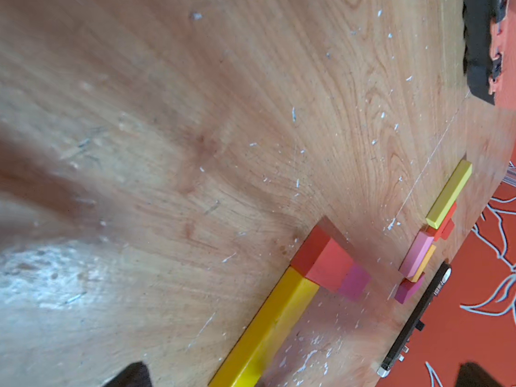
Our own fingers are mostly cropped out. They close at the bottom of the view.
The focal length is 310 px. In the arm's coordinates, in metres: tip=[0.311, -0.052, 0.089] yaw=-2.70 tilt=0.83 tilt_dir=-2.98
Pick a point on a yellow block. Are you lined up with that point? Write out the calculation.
Yellow block: at (264, 336)
Where the gripper would land if lowered straight down: (179, 250)
Offset right in the image ≈ 0.029 m
Offset up in the image ≈ -0.089 m
Image right, in the arm's axes = (cos(yaw), sin(yaw)) = (cos(-2.70), sin(-2.70)) = (-0.904, -0.427)
Image up, in the arm's axes = (-sin(yaw), cos(yaw)) = (0.427, -0.904)
Move = offset right * image right + offset up * image up = 0.029 * (-0.904, -0.427) + (-0.089) * (0.427, -0.904) = (-0.064, 0.068) m
Goal = tip + move = (0.311, -0.052) + (-0.064, 0.068) = (0.247, 0.016) m
Distance to move = sqrt((-0.064)^2 + 0.068^2) = 0.093 m
Lined up (within 0.02 m)? 0.093 >= 0.02, so no
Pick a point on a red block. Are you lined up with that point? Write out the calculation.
Red block: at (322, 261)
Where the gripper would land if lowered straight down: (179, 250)
Offset right in the image ≈ 0.080 m
Offset up in the image ≈ -0.061 m
Image right, in the arm's axes = (cos(yaw), sin(yaw)) = (cos(-2.70), sin(-2.70)) = (-0.904, -0.427)
Image up, in the arm's axes = (-sin(yaw), cos(yaw)) = (0.427, -0.904)
Move = offset right * image right + offset up * image up = 0.080 * (-0.904, -0.427) + (-0.061) * (0.427, -0.904) = (-0.098, 0.021) m
Goal = tip + move = (0.311, -0.052) + (-0.098, 0.021) = (0.213, -0.031) m
Distance to move = sqrt((-0.098)^2 + 0.021^2) = 0.100 m
Lined up (within 0.02 m)? 0.100 >= 0.02, so no
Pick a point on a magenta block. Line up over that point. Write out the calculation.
Magenta block: at (356, 280)
Where the gripper would land if lowered straight down: (179, 250)
Offset right in the image ≈ 0.129 m
Offset up in the image ≈ -0.125 m
Image right, in the arm's axes = (cos(yaw), sin(yaw)) = (cos(-2.70), sin(-2.70)) = (-0.904, -0.427)
Image up, in the arm's axes = (-sin(yaw), cos(yaw)) = (0.427, -0.904)
Move = offset right * image right + offset up * image up = 0.129 * (-0.904, -0.427) + (-0.125) * (0.427, -0.904) = (-0.170, 0.058) m
Goal = tip + move = (0.311, -0.052) + (-0.170, 0.058) = (0.141, 0.006) m
Distance to move = sqrt((-0.170)^2 + 0.058^2) = 0.180 m
Lined up to begin with (within 0.02 m)? 0.180 >= 0.02, so no
